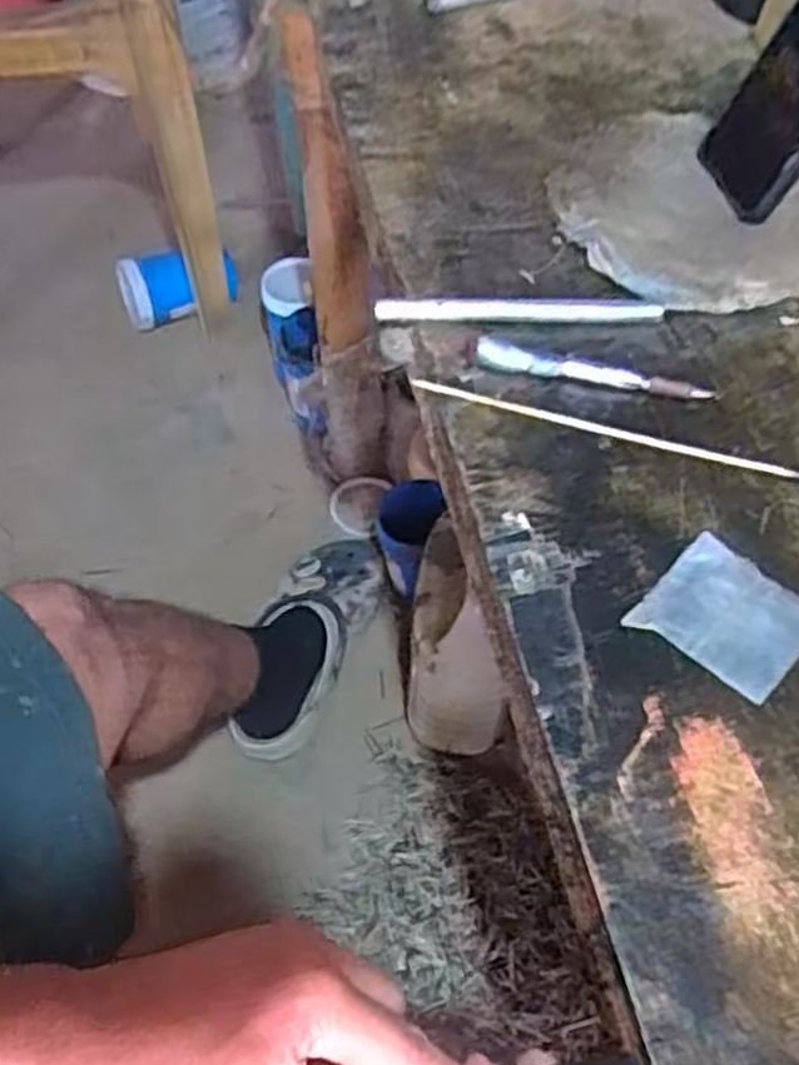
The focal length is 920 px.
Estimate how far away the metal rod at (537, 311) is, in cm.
52.2
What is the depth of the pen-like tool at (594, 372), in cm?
49.5
